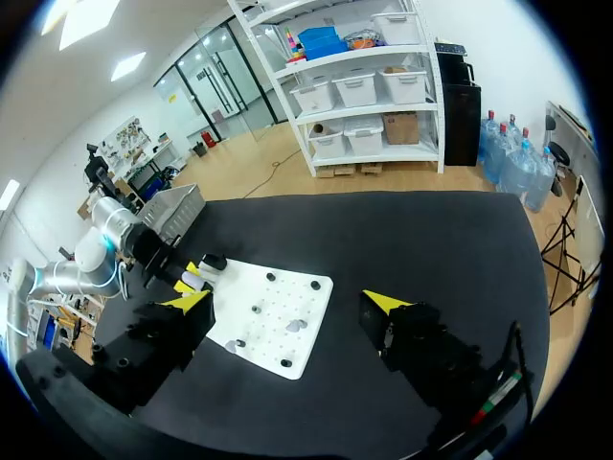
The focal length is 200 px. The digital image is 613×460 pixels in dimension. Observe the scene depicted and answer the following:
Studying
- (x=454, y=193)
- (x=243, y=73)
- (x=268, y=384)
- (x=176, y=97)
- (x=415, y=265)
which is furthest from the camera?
(x=176, y=97)

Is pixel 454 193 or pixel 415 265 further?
pixel 454 193

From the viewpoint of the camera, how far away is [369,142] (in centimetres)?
141.2

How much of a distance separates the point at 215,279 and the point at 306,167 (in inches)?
71.74

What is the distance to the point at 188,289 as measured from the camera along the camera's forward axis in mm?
324

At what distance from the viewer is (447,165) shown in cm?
130.0

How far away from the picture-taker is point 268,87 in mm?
2979

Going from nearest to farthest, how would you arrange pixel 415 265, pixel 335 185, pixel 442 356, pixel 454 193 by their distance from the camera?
pixel 442 356, pixel 415 265, pixel 454 193, pixel 335 185

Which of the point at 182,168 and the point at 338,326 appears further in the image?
the point at 182,168

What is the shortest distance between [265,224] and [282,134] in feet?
9.490

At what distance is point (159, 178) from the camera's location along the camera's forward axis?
3.340 metres

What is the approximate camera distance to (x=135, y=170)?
3001 mm

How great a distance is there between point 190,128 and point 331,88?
4.090m

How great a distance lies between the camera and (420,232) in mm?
281

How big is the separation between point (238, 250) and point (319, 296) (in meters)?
0.212

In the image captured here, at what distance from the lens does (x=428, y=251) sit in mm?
255

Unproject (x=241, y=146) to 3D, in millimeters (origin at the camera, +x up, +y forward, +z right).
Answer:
(1373, 3322, -927)

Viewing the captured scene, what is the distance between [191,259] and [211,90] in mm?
4185

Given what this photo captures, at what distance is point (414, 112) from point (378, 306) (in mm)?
1666

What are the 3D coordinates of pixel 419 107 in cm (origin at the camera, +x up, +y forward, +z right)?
(78.6, 101.3, 84.5)

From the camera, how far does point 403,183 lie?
137.9 centimetres

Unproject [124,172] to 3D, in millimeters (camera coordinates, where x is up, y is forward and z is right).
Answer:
(1053, 2931, -3457)

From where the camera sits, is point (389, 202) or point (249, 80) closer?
point (389, 202)
